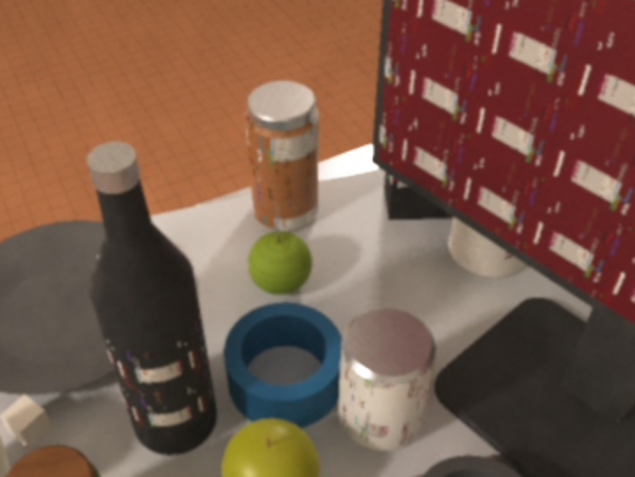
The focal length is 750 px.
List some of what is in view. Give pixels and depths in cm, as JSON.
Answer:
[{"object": "bottle", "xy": [148, 312], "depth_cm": 51.2}, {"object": "jar", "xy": [284, 154], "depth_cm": 75.4}, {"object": "block", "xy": [25, 421], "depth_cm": 63.7}, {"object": "monitor", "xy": [623, 141], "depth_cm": 50.1}]

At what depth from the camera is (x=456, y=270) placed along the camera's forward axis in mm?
799

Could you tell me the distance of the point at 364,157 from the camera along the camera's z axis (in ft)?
3.05

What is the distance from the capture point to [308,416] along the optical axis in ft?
2.15

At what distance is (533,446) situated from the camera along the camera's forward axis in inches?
25.43

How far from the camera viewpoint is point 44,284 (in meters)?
0.78

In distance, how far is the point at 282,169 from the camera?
76.8 centimetres

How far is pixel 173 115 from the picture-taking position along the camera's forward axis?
6.707ft

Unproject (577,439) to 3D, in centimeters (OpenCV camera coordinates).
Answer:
(22.0, 17.0, 65.1)

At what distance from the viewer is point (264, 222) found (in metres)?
0.83

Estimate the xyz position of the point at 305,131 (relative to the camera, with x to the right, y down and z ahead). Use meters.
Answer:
(-0.013, -0.106, 0.746)
